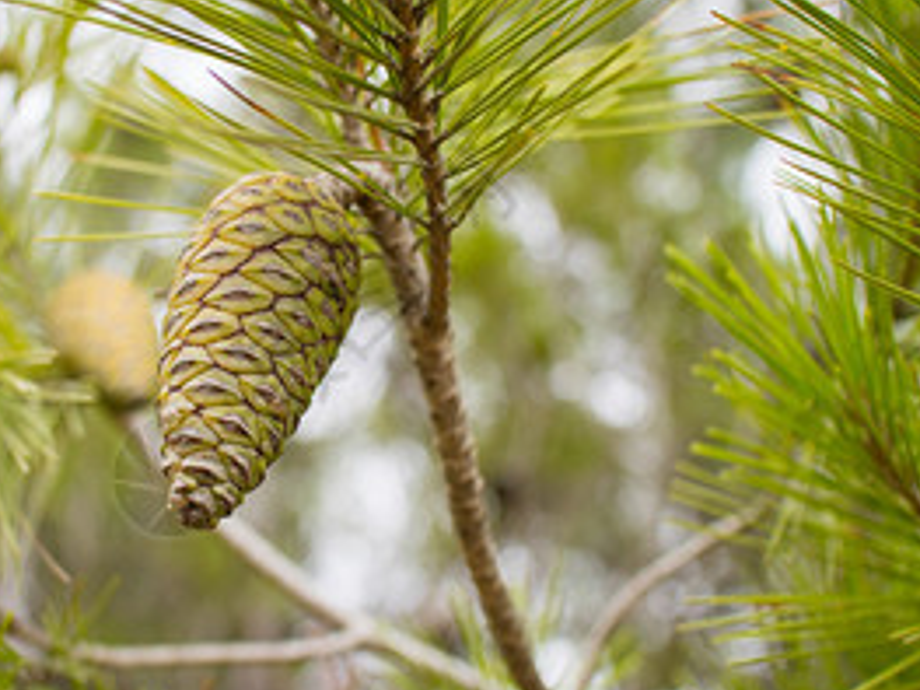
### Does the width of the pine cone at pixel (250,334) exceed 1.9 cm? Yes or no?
Yes.

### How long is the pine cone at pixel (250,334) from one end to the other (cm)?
8 cm.

